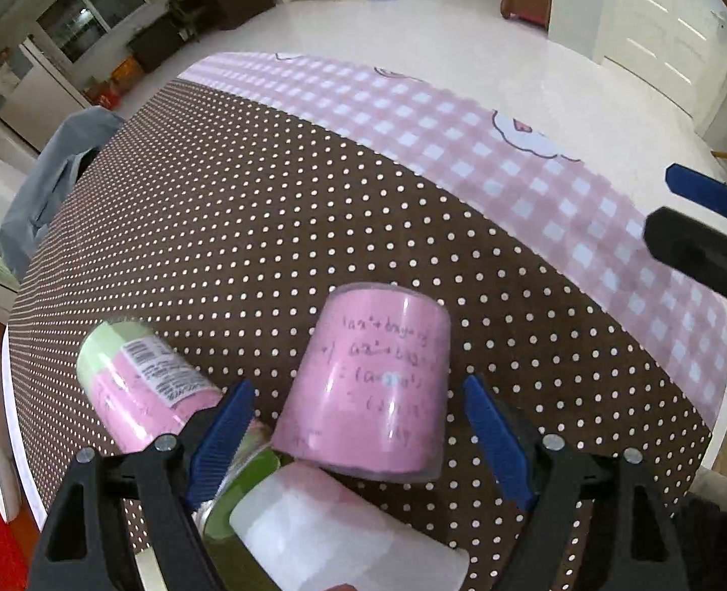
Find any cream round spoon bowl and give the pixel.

This photo doesn't show any cream round spoon bowl.

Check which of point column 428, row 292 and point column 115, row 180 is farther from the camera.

point column 115, row 180

